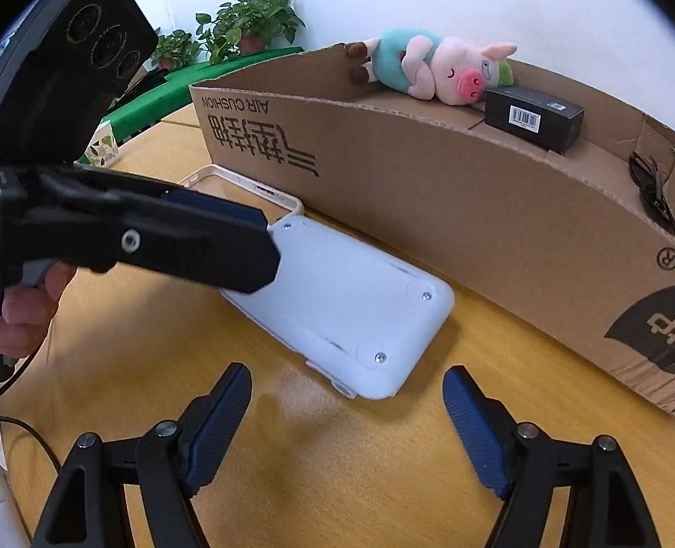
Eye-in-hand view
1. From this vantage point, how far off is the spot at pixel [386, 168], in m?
0.130 metres or so.
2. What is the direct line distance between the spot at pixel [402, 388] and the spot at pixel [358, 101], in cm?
Approximately 35.4 centimetres.
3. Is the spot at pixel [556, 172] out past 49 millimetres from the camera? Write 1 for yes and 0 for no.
1
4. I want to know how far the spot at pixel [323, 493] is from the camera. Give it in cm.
The camera is 9.5 centimetres from the spot at pixel [323, 493].
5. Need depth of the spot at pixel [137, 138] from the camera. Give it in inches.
Estimated at 17.5 inches.
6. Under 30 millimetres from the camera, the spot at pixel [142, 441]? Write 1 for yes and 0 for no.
0
